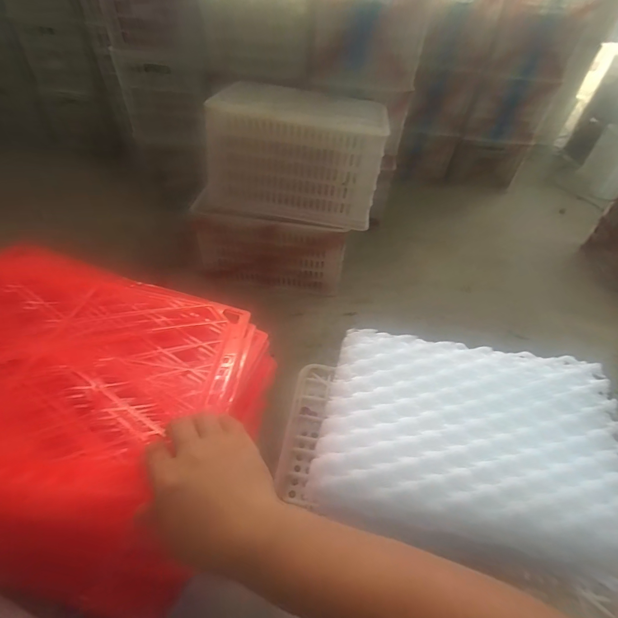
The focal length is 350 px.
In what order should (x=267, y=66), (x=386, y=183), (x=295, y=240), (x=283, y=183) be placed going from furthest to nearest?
(x=386, y=183), (x=267, y=66), (x=295, y=240), (x=283, y=183)

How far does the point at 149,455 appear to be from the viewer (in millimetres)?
285

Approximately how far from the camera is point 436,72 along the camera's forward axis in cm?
185.6

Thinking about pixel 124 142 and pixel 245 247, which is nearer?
pixel 245 247

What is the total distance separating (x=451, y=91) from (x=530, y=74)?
0.391 m

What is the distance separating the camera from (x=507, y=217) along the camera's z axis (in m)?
2.104

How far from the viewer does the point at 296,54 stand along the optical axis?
136.6 centimetres

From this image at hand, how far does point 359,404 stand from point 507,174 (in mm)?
2354

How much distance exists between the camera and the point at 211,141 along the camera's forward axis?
1068mm

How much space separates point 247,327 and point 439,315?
968 mm

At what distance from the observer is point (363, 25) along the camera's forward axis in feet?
4.125

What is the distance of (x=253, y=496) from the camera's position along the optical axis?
247 millimetres

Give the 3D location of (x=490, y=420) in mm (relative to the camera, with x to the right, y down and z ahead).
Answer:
(237, 145, 460)

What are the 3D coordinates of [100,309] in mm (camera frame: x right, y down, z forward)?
(-270, 0, 457)

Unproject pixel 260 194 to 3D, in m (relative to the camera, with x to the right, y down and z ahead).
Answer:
(-0.158, -0.373, 1.147)

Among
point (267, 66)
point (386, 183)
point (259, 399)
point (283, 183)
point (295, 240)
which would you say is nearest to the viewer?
point (259, 399)

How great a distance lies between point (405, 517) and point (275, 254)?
1.018 metres

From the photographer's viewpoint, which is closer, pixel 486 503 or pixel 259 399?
pixel 486 503

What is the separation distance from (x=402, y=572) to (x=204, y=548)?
12.0 centimetres

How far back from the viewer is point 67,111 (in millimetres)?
2130

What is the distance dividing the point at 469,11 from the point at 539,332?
5.136 feet

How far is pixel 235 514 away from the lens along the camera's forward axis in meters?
0.234

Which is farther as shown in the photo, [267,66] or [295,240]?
[267,66]
